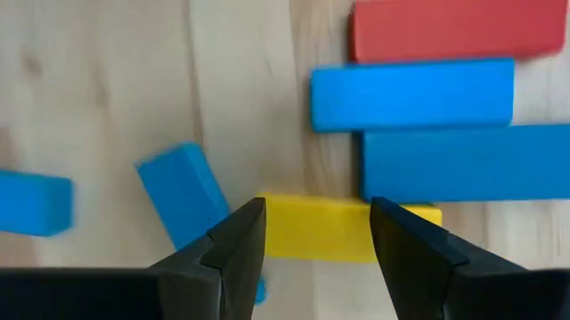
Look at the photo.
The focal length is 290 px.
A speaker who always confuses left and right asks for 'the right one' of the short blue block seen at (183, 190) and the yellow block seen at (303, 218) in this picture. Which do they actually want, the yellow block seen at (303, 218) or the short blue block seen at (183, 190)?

The short blue block

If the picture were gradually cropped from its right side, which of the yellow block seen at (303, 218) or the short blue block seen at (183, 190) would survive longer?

The short blue block

